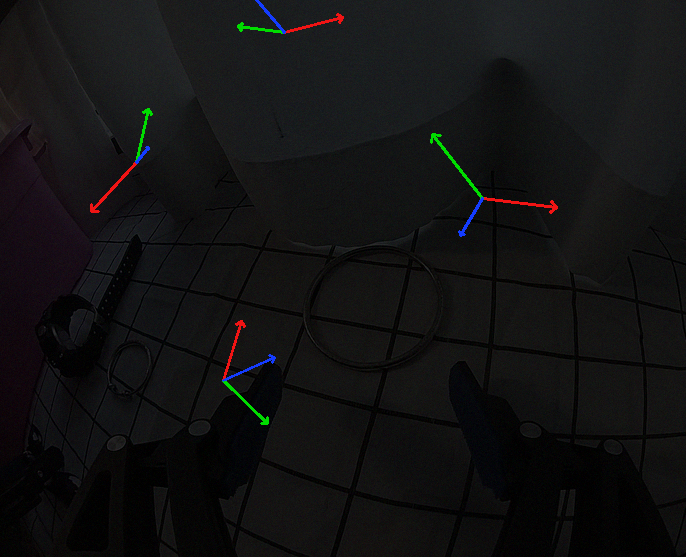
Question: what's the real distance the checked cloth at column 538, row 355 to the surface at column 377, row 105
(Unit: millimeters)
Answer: 134 mm

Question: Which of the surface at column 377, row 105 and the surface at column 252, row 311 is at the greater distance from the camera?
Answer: The surface at column 252, row 311

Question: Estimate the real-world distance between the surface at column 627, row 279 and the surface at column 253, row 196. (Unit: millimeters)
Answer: 230 mm

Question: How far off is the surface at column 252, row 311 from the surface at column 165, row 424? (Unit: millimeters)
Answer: 88 mm

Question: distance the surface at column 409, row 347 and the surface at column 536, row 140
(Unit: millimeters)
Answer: 142 mm

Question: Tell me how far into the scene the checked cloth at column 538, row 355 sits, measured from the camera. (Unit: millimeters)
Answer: 121 mm

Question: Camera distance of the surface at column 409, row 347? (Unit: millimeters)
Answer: 140 mm

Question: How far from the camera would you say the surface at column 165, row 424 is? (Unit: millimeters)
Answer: 140 mm

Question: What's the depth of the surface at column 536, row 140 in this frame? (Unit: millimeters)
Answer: 140 mm

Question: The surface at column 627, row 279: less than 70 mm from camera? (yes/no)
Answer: No

